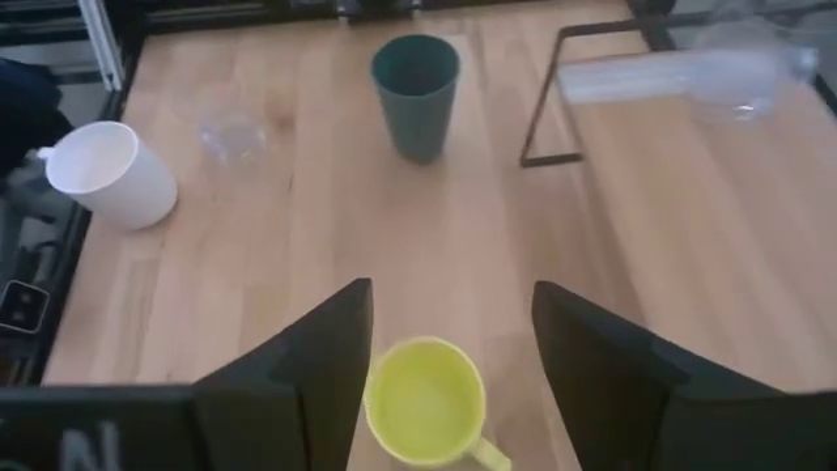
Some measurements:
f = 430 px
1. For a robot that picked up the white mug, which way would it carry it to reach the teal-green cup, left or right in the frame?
Right
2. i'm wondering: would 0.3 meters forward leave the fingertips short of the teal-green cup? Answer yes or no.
Yes
